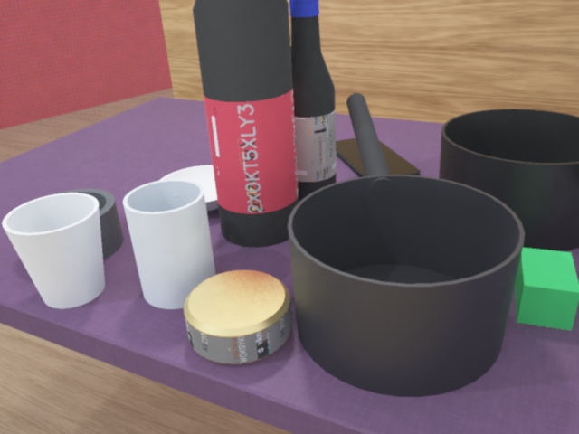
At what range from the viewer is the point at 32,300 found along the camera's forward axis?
1.623ft

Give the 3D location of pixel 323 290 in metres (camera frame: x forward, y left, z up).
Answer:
(0.357, -0.023, -0.049)

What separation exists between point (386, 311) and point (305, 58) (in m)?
0.31

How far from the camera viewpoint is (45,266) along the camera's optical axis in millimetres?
451

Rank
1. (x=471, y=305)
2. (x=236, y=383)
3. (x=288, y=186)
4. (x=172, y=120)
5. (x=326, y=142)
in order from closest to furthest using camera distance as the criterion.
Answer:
(x=471, y=305) → (x=236, y=383) → (x=288, y=186) → (x=326, y=142) → (x=172, y=120)

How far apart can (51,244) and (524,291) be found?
383 millimetres

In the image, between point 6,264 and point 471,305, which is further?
point 6,264

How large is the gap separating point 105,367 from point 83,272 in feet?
2.96

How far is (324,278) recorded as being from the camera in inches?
13.81

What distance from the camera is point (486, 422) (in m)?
0.35

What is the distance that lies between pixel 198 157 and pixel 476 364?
0.54m

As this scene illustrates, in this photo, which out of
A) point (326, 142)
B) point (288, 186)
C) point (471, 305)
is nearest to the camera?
point (471, 305)

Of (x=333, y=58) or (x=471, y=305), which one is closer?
(x=471, y=305)

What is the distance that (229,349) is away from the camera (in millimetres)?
394

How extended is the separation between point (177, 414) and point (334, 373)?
85.3 cm

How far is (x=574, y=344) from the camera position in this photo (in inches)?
15.95

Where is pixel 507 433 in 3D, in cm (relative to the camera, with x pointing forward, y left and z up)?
(33.8, -13.8, -13.8)

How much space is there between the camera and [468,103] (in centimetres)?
90.6

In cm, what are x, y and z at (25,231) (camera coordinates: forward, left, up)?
(48.4, 24.0, -1.3)

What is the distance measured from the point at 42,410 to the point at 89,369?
0.453 ft

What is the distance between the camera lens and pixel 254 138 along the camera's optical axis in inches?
19.77

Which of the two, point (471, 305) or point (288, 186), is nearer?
point (471, 305)

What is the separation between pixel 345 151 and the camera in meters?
0.77
